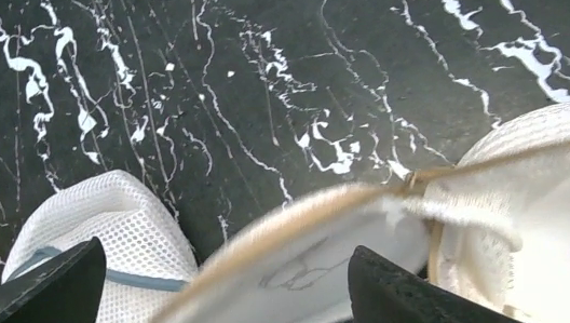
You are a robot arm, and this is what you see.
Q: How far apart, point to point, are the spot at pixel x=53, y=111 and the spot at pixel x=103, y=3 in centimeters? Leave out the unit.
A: 9.6
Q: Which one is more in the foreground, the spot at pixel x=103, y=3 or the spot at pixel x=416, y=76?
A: spot at pixel x=416, y=76
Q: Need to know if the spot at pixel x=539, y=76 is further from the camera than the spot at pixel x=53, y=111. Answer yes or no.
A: No.
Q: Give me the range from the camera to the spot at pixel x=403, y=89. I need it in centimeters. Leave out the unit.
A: 31.6
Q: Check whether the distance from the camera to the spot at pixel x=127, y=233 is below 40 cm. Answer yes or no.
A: Yes.
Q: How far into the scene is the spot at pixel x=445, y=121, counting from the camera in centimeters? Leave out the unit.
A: 30.8
